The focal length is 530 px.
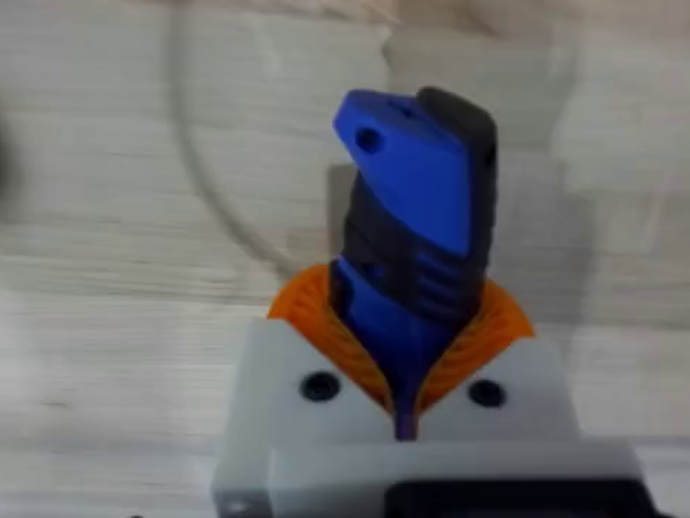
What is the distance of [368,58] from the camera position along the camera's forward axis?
0.686 ft

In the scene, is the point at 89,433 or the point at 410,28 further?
the point at 89,433

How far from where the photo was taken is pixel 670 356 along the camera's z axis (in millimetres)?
286

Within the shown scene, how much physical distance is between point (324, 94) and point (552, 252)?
135 mm

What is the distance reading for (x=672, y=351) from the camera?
0.285m

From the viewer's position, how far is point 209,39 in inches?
8.18

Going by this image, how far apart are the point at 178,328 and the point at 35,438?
0.123 meters

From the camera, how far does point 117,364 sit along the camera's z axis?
0.297m

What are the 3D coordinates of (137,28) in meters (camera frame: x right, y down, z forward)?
(-0.079, -0.088, 0.206)

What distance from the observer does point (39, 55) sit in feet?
0.700

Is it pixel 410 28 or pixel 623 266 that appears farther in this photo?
pixel 623 266

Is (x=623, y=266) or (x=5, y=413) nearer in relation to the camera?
(x=623, y=266)

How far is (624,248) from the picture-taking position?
9.93 inches

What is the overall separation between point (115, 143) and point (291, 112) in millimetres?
76

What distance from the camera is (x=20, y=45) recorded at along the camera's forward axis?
212mm

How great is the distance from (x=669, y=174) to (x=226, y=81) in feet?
0.660

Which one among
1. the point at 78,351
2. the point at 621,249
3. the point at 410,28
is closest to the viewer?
the point at 410,28

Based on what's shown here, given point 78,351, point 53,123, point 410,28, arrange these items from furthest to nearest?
point 78,351 → point 53,123 → point 410,28

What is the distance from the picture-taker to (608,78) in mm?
210

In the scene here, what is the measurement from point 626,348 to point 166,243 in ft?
0.823

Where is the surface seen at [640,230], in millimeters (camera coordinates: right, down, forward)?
(145, -14, 247)

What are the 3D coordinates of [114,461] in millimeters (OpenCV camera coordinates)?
(-139, 122, 334)

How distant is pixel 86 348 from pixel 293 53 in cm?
19.2
